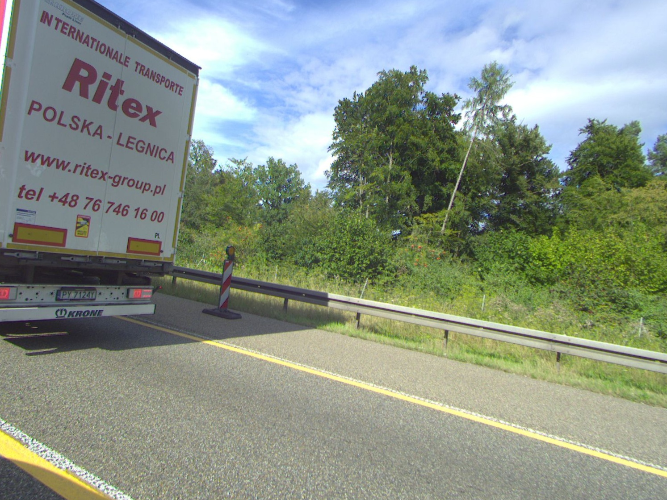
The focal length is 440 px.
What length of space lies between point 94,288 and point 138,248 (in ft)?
4.20

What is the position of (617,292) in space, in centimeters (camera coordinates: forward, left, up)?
(1544, -942, -136)

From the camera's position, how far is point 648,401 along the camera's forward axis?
7.13 m

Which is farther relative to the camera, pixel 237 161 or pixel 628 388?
pixel 237 161

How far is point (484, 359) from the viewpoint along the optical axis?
8342mm

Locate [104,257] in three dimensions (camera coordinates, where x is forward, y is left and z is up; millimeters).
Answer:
(5058, 2726, -87)

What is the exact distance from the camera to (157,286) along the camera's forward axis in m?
6.12

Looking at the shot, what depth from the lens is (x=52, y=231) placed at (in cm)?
449

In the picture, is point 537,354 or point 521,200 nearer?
point 537,354

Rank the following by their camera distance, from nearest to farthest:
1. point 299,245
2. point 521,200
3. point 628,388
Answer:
point 628,388 < point 299,245 < point 521,200

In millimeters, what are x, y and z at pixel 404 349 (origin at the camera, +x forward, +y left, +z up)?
(8569, -1344, -1838)

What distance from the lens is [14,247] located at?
4232 millimetres

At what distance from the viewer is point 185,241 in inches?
243

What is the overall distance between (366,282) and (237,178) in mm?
35039

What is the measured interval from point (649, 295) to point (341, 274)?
11.4m

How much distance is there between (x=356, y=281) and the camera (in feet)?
60.2

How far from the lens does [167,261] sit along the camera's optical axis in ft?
19.6

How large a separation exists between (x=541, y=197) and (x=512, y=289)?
46.4 metres

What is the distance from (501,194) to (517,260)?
134 feet

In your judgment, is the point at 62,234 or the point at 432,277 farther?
the point at 432,277

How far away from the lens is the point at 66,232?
15.2ft

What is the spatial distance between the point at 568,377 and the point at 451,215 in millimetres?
49001

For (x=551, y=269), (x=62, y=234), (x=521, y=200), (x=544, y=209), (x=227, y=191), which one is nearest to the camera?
(x=62, y=234)
